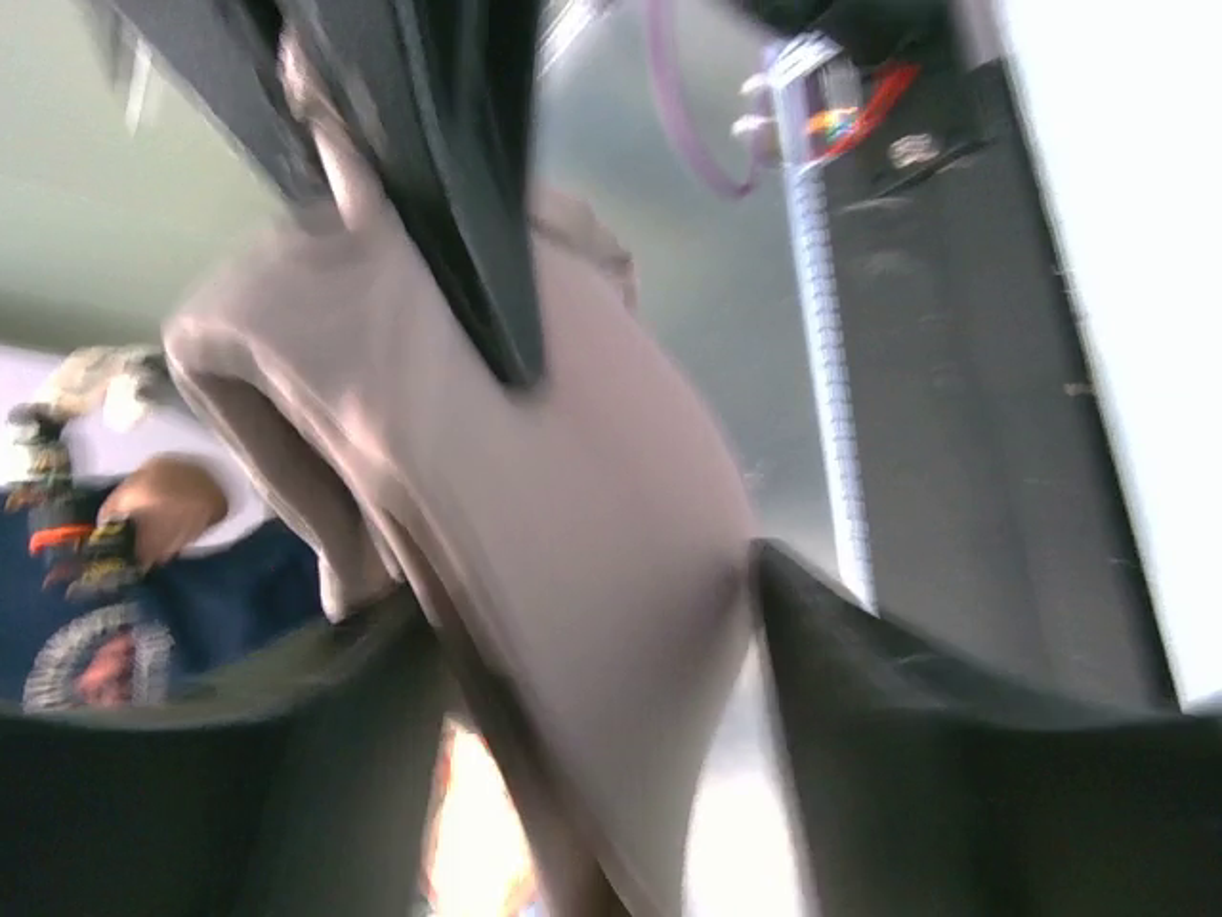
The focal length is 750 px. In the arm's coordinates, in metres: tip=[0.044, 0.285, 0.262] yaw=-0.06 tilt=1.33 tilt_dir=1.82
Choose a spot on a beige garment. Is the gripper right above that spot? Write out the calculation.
Beige garment: at (569, 511)
Spot straight below the gripper: (1084, 602)
Error right in the picture: about 0.026 m (measured parallel to the ground, though from here the point appears left of the landing spot)
Error up in the picture: about -0.003 m
Picture right, in the arm's axes = (cos(yaw), sin(yaw)) = (cos(-0.06), sin(-0.06)) = (0.998, -0.060)
Picture up, in the arm's axes = (-sin(yaw), cos(yaw)) = (0.060, 0.998)
Move = error right * picture right + error up * picture up = 0.026 * (0.998, -0.060) + (-0.003) * (0.060, 0.998) = (0.026, -0.005) m
New position = tip + move = (0.044, 0.285) + (0.026, -0.005) = (0.070, 0.280) m
Length of the move = sqrt(0.026^2 + (-0.005)^2) = 0.026 m
Lined up (within 0.02 m)? 0.026 >= 0.02, so no
